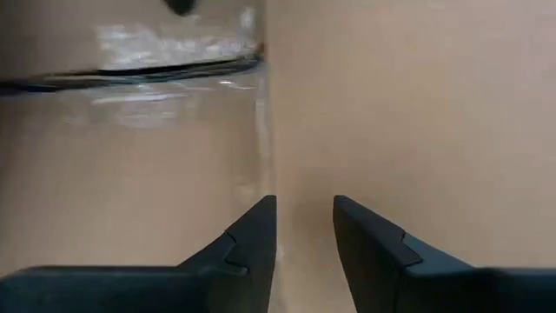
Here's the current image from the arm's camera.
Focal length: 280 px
Quick one: depth of the point at column 350, row 216? Answer: About 0.083 m.
The point at column 237, row 153 closer than 0.1 m to the lens? Yes or no? Answer: No.
In terms of distance from the camera, does the point at column 363, row 239 exceed the point at column 193, row 168? Yes or no? Answer: No.
what depth is the point at column 260, row 95 at Answer: About 0.164 m.
